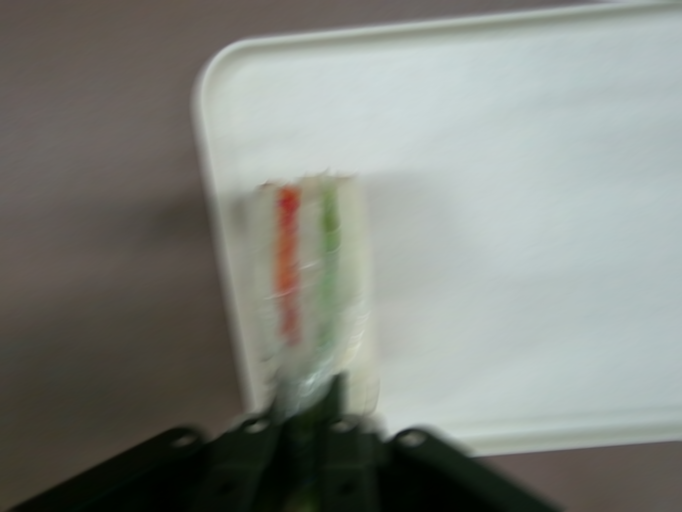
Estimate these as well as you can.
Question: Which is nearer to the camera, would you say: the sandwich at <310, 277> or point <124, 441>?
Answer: the sandwich at <310, 277>

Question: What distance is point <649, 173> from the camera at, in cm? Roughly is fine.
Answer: approximately 24 centimetres

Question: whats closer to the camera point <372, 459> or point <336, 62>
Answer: point <372, 459>

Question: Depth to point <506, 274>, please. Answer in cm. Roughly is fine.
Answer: approximately 26 centimetres

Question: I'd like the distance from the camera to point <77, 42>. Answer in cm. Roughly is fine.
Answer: approximately 22 centimetres

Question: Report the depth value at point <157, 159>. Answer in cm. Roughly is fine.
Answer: approximately 24 centimetres

